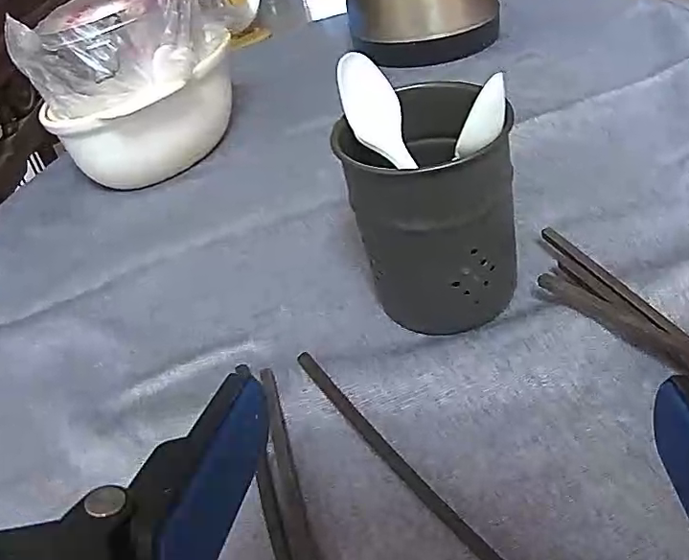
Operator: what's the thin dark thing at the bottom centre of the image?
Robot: a dark chopstick
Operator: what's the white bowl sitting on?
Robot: The white bowl is sitting on the grey cloth.
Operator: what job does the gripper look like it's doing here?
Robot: sorting utensils into a holder
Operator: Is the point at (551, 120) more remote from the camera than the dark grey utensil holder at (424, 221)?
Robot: yep
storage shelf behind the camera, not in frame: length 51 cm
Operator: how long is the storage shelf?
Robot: The storage shelf is 51 cm long.
